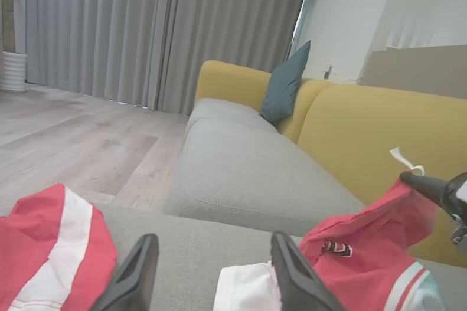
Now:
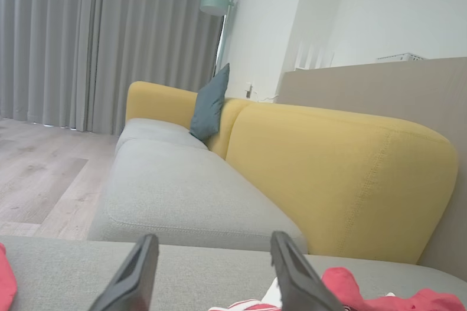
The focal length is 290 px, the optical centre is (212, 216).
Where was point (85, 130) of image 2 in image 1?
[155, 108]
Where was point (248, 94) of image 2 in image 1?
[326, 75]
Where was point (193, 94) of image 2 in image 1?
[267, 75]
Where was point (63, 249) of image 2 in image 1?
[151, 221]
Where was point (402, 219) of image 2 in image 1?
out of view
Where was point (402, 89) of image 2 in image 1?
out of view
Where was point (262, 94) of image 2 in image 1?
[343, 75]
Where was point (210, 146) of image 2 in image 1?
[281, 129]
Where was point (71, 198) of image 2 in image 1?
[142, 173]
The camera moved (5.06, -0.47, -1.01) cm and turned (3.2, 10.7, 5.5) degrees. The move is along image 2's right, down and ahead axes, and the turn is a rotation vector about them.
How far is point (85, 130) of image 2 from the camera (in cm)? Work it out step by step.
Same point in image 1: (155, 108)
Lens distortion: small
Corrected for the turn = (155, 108) rotated by (-3.2, -10.7, -5.5) degrees = (88, 129)
Disparity in x = 88 - 85 = 3 px, too small to triangulate
Depth: about 342.2 cm
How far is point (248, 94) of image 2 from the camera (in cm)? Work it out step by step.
Same point in image 1: (326, 75)
Lens distortion: small
Corrected for the turn = (326, 75) rotated by (-3.2, -10.7, -5.5) degrees = (253, 94)
Disparity in x = 253 - 248 = 5 px, too small to triangulate
Depth: about 237.3 cm
